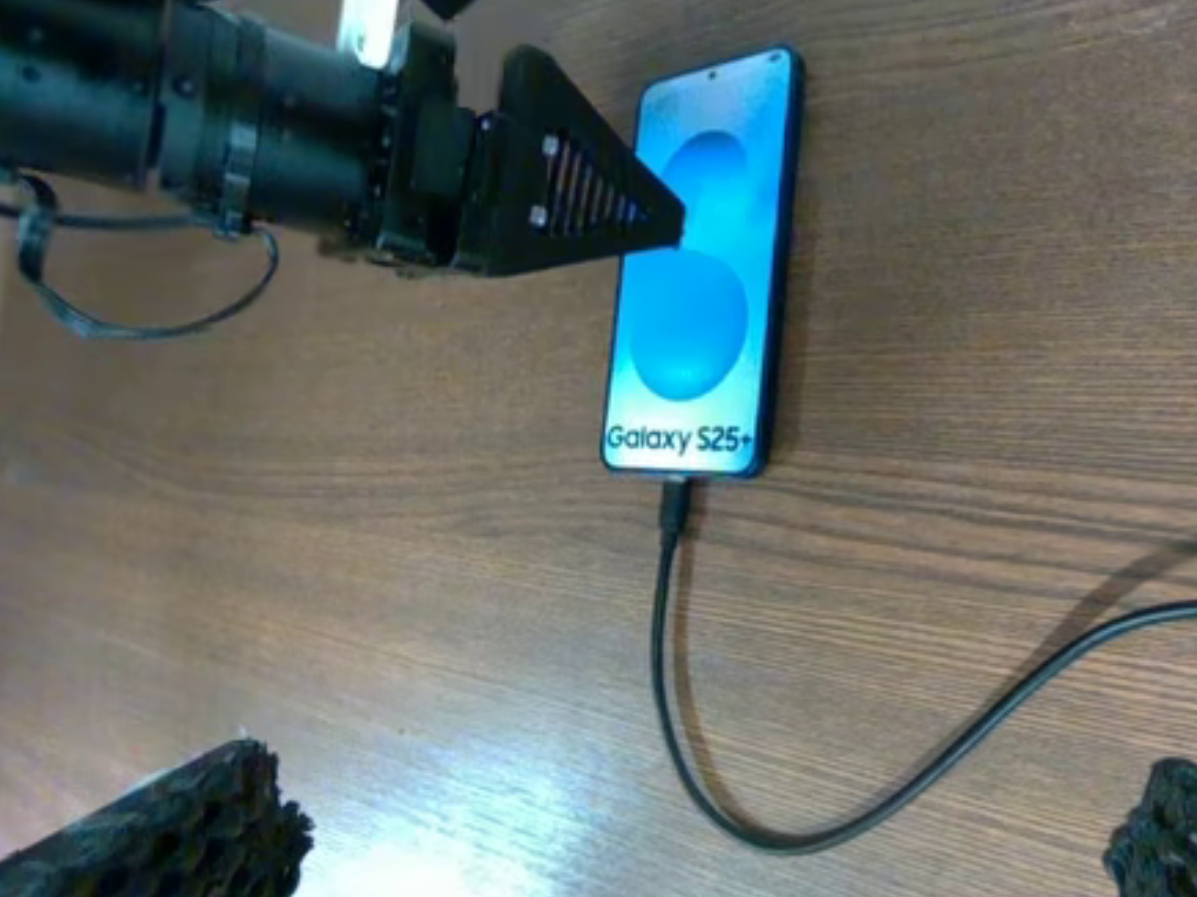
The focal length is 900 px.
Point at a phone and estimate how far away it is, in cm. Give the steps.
Pixel: (703, 290)
Edge pixels: (682, 475), (722, 65)
Span in pixels = √((722 − 682)² + (475 − 65)²) = 412 px
Actual span ≈ 15.9 cm
Distance from the camera = focal length × actual span ÷ span in pixels = 900 × 15.9 ÷ 412 = 34.7 cm
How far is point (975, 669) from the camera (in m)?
0.272
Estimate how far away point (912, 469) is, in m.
0.291
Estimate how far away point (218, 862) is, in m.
0.082
